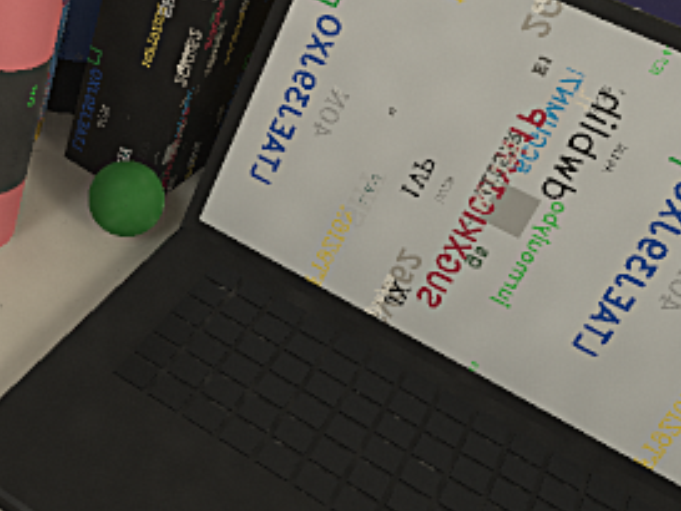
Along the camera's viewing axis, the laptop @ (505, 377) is 56.9 centimetres out.
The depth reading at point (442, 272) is 56.0 centimetres.
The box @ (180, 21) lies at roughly 54.6 centimetres from the camera.
